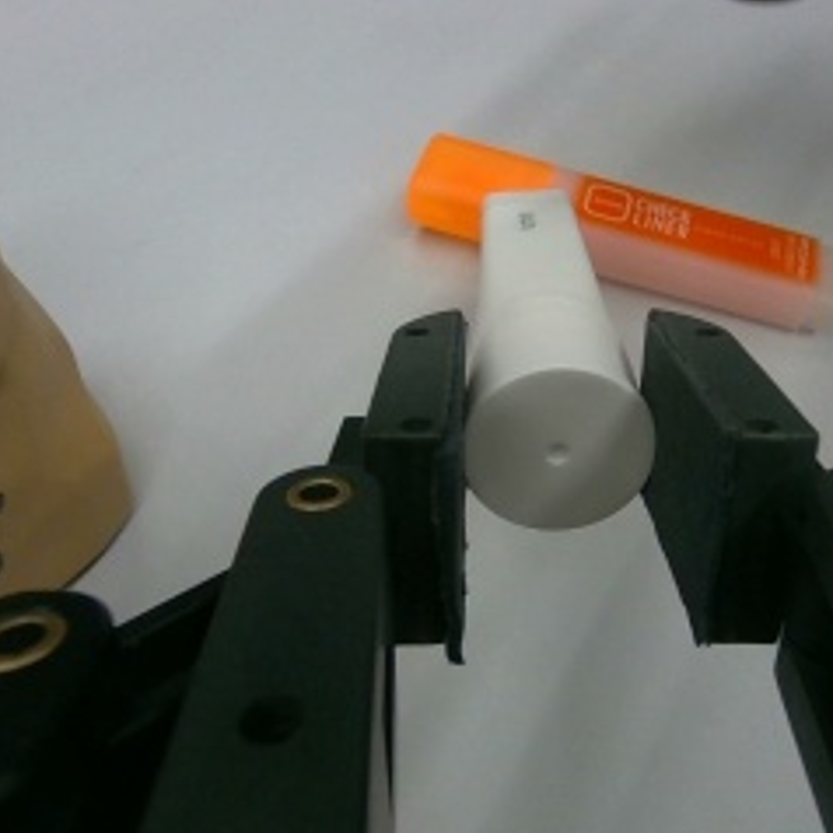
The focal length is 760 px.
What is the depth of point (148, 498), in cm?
16.9
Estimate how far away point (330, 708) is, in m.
0.05
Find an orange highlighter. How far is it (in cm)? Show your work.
Location: (673, 246)
Edge pixels: (612, 276), (637, 189)
Span in pixels = sqrt((637 - 612)^2 + (276 - 189)^2) = 91 px
True span: about 2.4 cm
Depth = focal length * true span / span in pixels = 760 * 2.4 / 91 = 20.0 cm
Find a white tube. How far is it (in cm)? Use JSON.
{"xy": [558, 428], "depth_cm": 8.7}
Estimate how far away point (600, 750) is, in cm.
14.6
